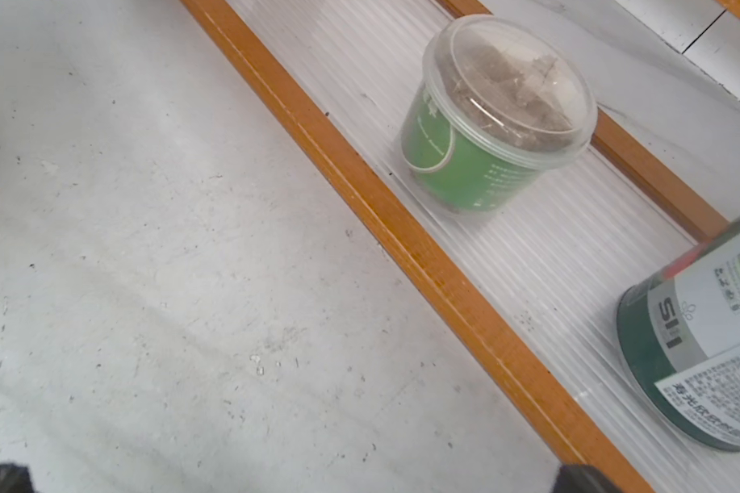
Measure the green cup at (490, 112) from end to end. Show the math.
Real size: about 8.5 cm
Edge pixels: (419, 183), (553, 50)
Size in the image = sqrt((553 - 419)^2 + (183 - 50)^2) = 189 px
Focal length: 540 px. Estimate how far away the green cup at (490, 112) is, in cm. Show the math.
Depth = focal length * real size / size in the image = 540 * 8.5 / 189 = 24.3 cm
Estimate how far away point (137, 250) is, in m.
0.239
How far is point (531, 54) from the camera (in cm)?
25.3
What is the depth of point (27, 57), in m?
0.287
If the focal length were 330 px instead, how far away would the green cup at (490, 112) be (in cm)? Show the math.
Depth = focal length * real size / size in the image = 330 * 8.5 / 189 = 14.8 cm
